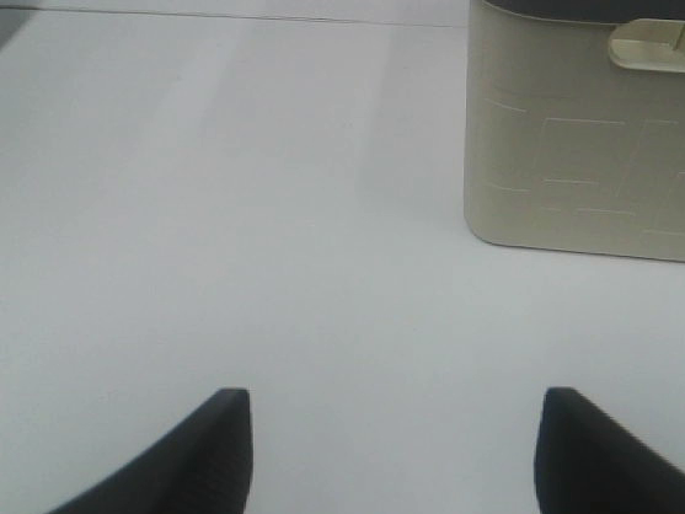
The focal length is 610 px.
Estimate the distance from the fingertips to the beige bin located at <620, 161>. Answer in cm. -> 32.4
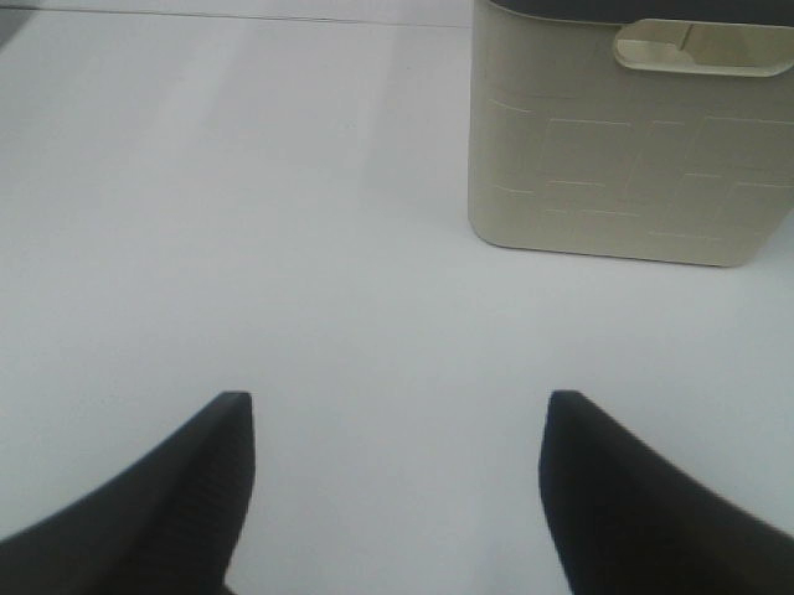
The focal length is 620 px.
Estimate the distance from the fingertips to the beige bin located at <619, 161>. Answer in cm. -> 32.3
